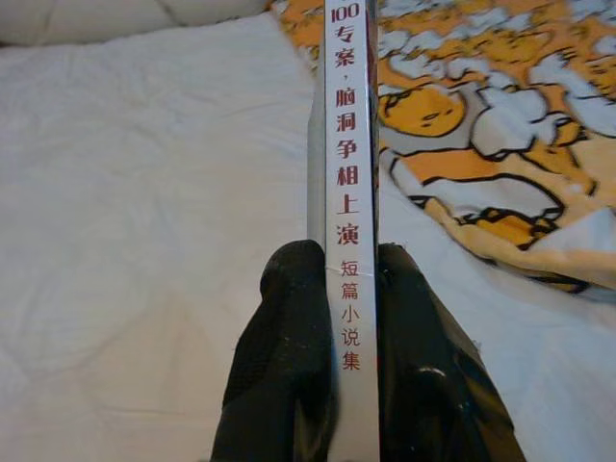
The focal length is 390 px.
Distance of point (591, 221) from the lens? 11.6 in
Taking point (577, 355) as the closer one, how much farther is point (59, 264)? 3.8 in
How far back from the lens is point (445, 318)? 2.6 in
